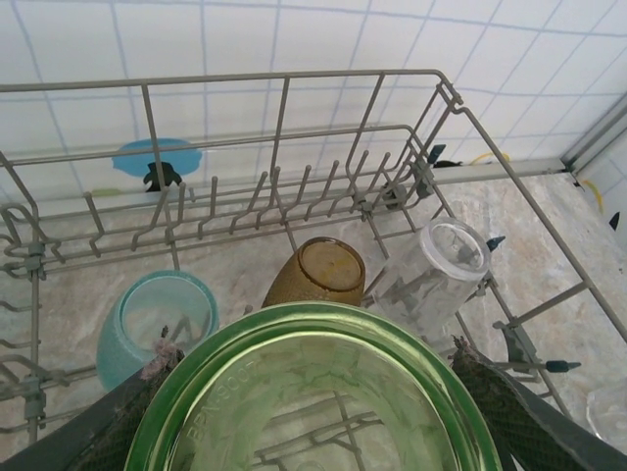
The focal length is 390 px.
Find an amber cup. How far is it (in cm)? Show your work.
Location: (317, 275)
Opposite edges: (279, 272), (365, 270)
Span in the image = sqrt((365 - 279)**2 + (272 - 270)**2) = 86 px
Real span ~ 6.0 cm
Depth = focal length * real span / span in the image = 390 * 6.0 / 86 = 27.2 cm
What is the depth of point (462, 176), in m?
0.552
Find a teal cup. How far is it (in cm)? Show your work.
Location: (158, 325)
Opposite edges: (97, 347), (211, 293)
Span in the image = sqrt((211 - 97)**2 + (347 - 293)**2) = 126 px
Real span ~ 7.1 cm
Depth = focal length * real span / span in the image = 390 * 7.1 / 126 = 22.0 cm
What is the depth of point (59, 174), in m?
0.385
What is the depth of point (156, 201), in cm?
42.7
